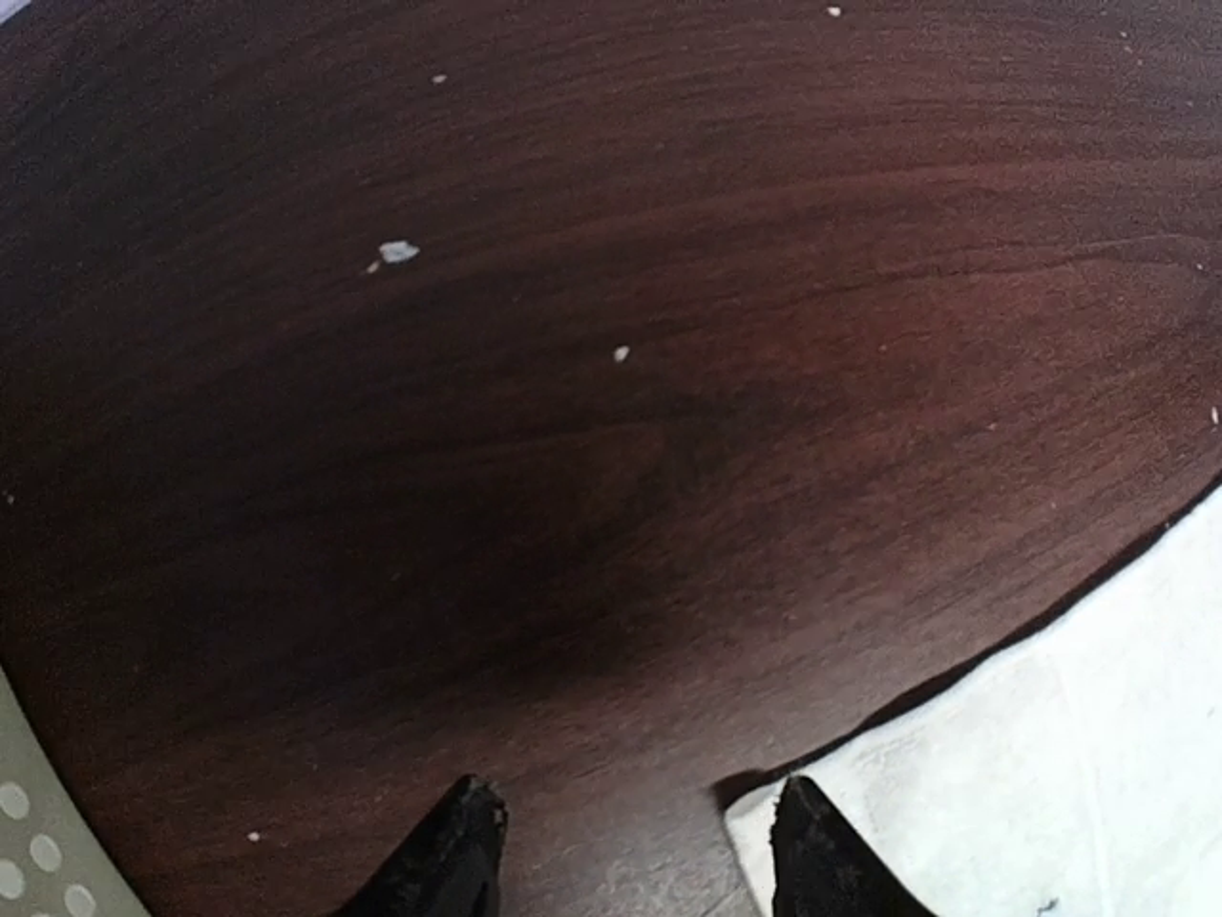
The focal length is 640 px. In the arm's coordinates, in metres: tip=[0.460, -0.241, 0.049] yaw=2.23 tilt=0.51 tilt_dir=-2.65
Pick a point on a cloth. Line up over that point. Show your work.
Cloth: pixel (1054, 784)
Spot straight below the gripper: (617, 738)
Offset right in the image ≈ 0.124 m
Offset up in the image ≈ -0.029 m
Image right, in the arm's axes = (cos(yaw), sin(yaw)) = (cos(2.23), sin(2.23)) = (-0.612, 0.790)
Image up, in the arm's axes = (-sin(yaw), cos(yaw)) = (-0.790, -0.612)
Move = offset right · image right + offset up · image up = 0.124 · (-0.612, 0.790) + (-0.029) · (-0.790, -0.612) = (-0.053, 0.116) m
Target = tip + move = (0.460, -0.241) + (-0.053, 0.116) = (0.407, -0.125) m
Length of the move = √((-0.053)² + 0.116²) = 0.128 m
Lined up before the move (within 0.02 m)? 0.128 ≥ 0.02, so no
